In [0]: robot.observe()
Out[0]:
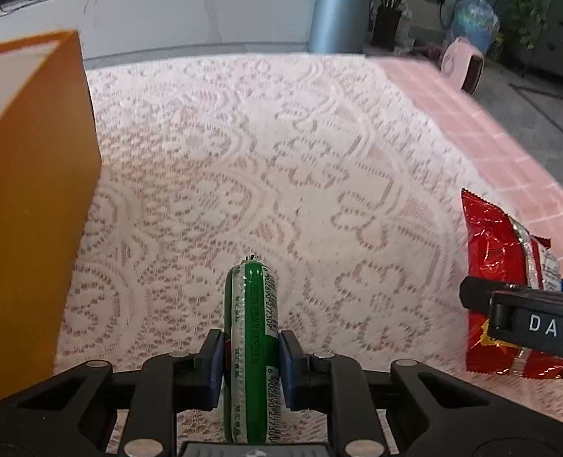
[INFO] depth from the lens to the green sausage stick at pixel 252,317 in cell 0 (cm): 14.3
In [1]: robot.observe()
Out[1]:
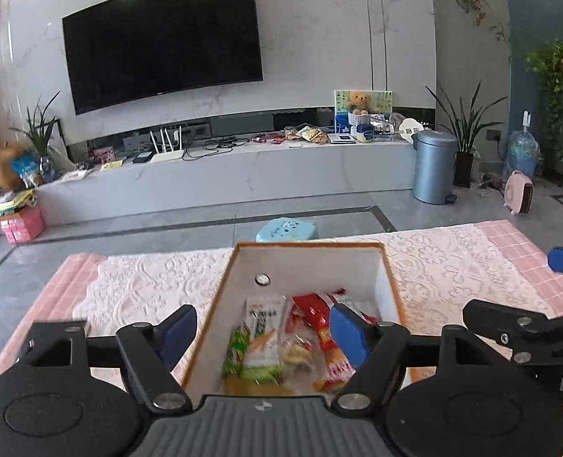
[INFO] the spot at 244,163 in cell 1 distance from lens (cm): 170.8
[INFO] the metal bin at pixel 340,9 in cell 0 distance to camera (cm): 132.7
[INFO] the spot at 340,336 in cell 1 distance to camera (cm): 12.3
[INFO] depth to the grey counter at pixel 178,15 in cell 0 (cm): 132.3
